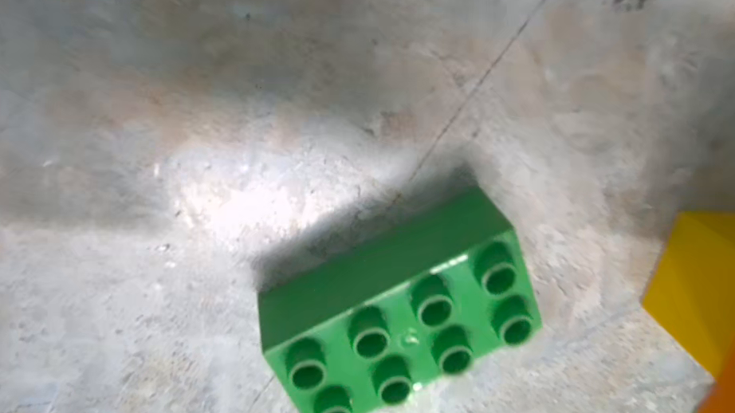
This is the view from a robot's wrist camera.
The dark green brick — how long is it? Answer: 0.061 metres.
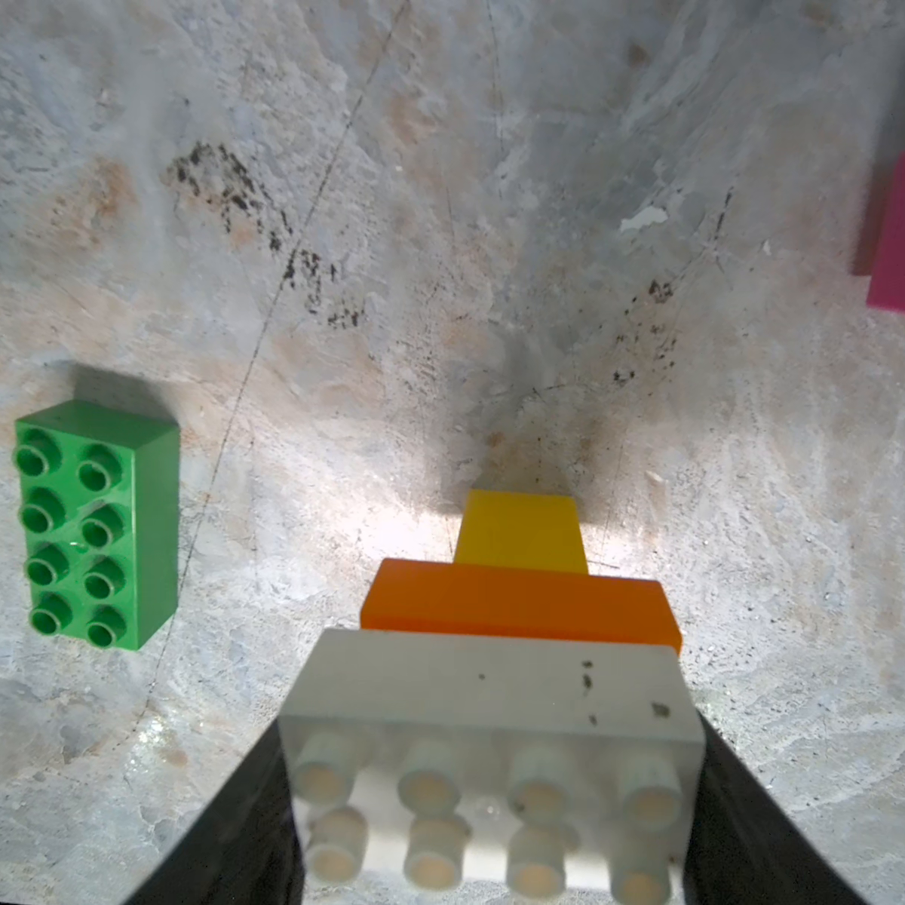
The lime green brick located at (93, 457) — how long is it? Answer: 0.066 metres.
